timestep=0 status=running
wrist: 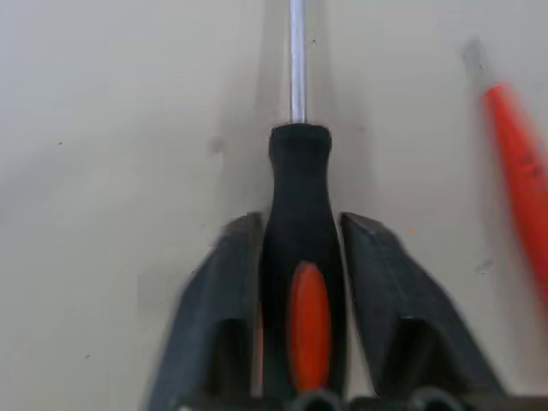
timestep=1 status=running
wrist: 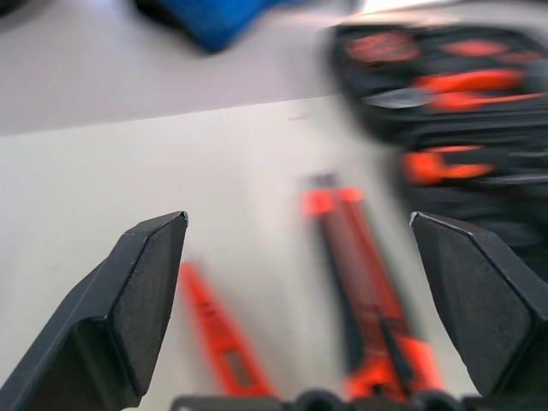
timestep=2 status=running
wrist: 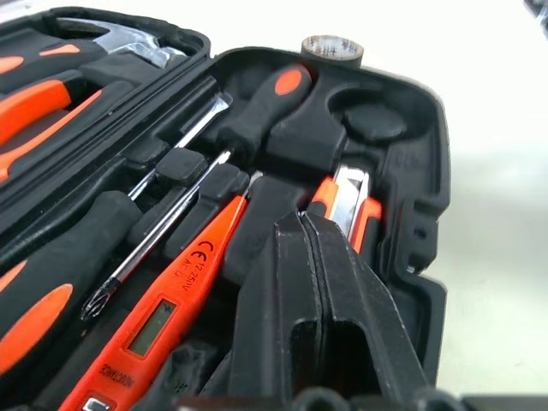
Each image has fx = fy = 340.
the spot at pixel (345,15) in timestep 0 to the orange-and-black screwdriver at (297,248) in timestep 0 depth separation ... 30 millimetres
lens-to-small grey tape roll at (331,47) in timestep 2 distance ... 253 millimetres
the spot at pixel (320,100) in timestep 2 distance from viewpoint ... 183 millimetres
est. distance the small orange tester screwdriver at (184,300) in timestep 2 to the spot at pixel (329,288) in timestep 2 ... 58 millimetres
